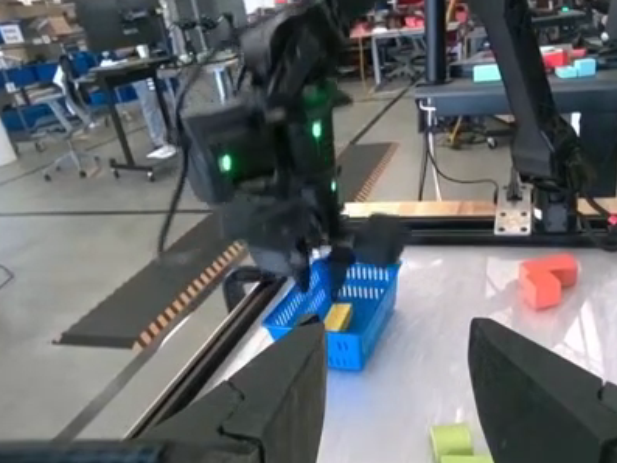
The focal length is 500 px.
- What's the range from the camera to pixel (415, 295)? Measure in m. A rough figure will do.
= 0.61
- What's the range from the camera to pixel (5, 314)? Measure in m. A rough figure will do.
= 2.62
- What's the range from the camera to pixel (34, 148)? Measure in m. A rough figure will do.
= 5.59
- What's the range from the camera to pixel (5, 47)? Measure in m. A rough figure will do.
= 4.87
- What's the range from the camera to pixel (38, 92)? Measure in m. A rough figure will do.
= 4.71
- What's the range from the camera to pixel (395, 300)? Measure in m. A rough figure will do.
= 0.59
